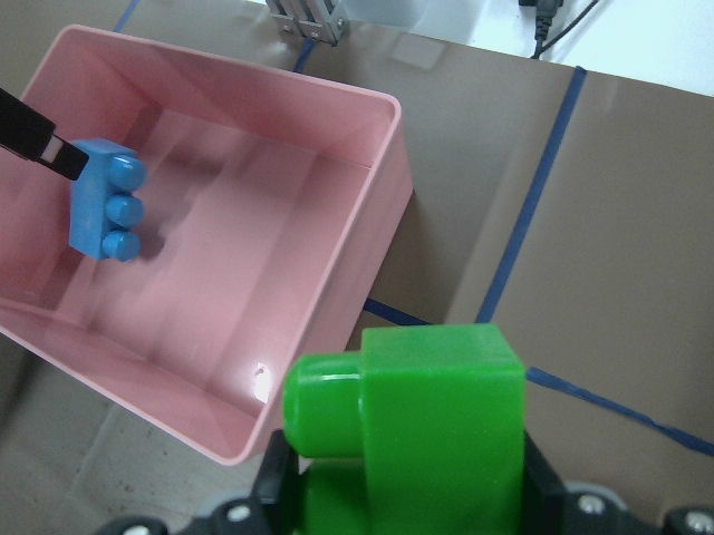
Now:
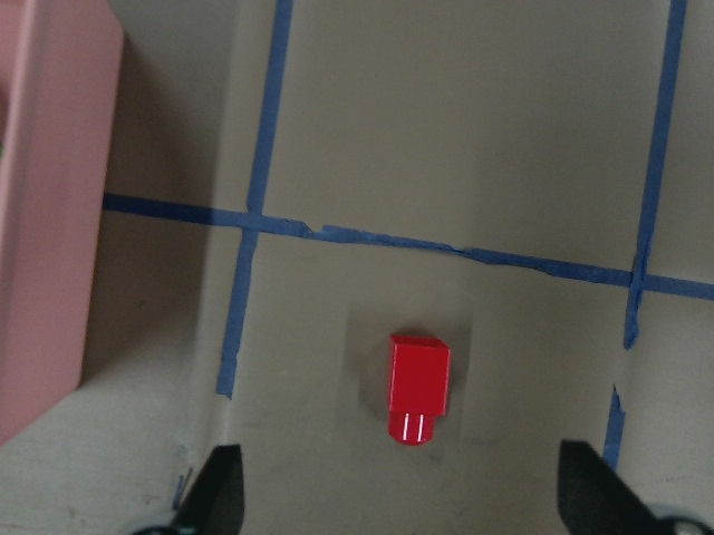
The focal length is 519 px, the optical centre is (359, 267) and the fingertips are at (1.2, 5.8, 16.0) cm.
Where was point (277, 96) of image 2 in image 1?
[515, 254]
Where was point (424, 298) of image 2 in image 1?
[615, 461]
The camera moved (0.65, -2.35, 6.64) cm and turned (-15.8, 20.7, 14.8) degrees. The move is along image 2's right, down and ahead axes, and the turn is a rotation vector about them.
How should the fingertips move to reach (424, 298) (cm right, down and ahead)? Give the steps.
In image 1: (615, 461)
Lens distortion: small
With the camera's turn undone = (615, 461) rotated by (15.8, -20.7, -14.8) degrees = (421, 260)
Shift in y = 260 - 298 = -38 px
Pixels from centre = 260 - 267 = -7 px
Depth = (focal length × move down - pixels from centre × move ahead) / shift = (519 × (-2.35) - (-7) × 6.64) / (-38) = (-1219.65 - (-46.48)) / (-38) = -1173.17 / (-38) = 30.9 cm
Right of the camera = (x - centre x) × depth / focal length = (424 - 359) × 30.9 / 519 = 3.9 cm
Down from the camera = (y - centre y) × depth / focal length = (298 - 267) × 30.9 / 519 = 1.8 cm
From the fingertips = (right, down, depth) - fingertips = (3.9, 1.8, 30.9) - (1.2, 5.8, 16.0) = (2.7, -4.0, 14.9) cm
Between the fingers? no
